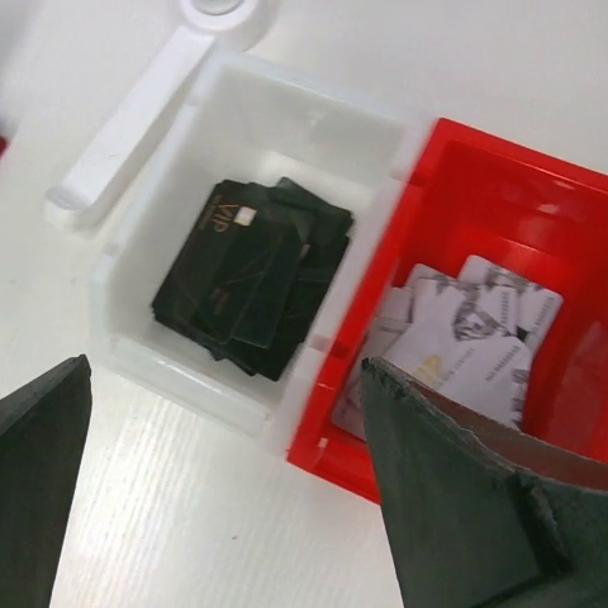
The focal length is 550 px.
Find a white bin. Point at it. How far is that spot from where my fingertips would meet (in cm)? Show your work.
Where the fingertips would meet: pixel (223, 367), depth ~ 15.0 cm
White bin: pixel (266, 126), depth ~ 32.3 cm
Forward = object depth - fingertip depth = 32.3 - 15.0 = 17.3 cm
Right of the fingertips ~ 2.4 cm
Down from the fingertips ~ -12.3 cm
Distance = sqrt(forward**2 + right**2 + down**2) = sqrt(17.3**2 + 2.4**2 + (-12.3)**2) = 21.4 cm
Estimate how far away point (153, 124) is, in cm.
35.4
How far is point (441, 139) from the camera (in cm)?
25.5
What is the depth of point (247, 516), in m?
0.306
